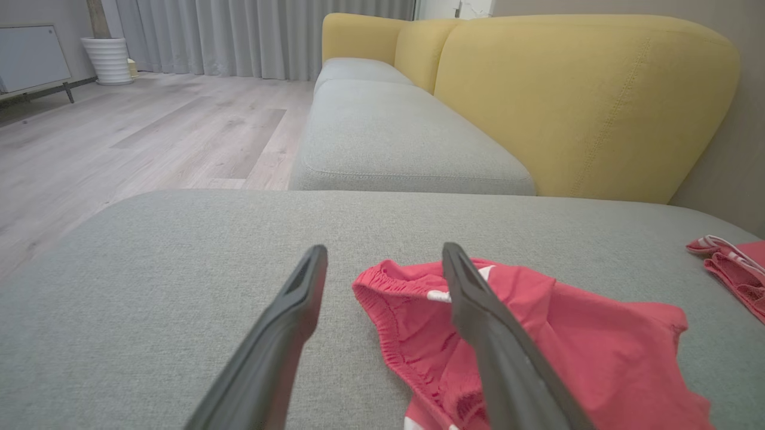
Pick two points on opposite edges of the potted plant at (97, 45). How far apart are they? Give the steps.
True size ≈ 28.7 cm
Opposite edges: (85, 50), (118, 38)
Size in the image = √((118 − 85)² + (50 − 38)²) = 35 px
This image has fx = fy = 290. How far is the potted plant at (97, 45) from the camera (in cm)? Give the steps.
Depth = focal length × true size ÷ size in the image = 290 × 28.7 ÷ 35 = 237.8 cm
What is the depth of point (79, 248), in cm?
29.7
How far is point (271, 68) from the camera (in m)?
3.297
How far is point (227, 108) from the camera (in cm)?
212.0
